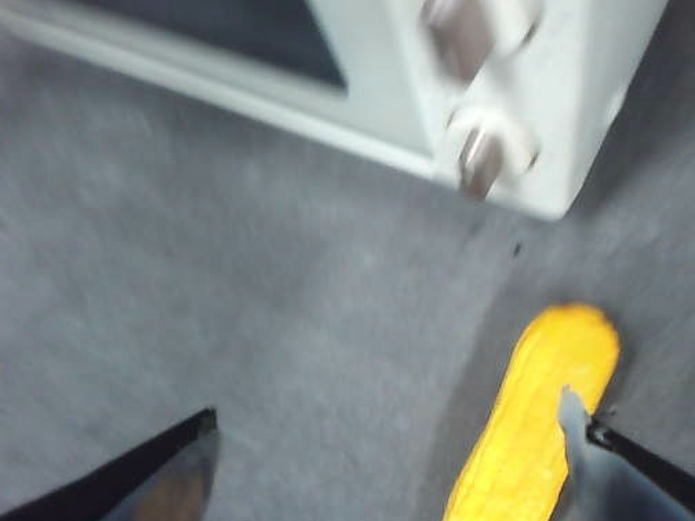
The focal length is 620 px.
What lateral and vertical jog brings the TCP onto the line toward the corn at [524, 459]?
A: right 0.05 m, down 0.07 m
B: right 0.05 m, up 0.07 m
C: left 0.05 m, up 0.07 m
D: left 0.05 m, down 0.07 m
A
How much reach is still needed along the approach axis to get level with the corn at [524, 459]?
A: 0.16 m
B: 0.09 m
B
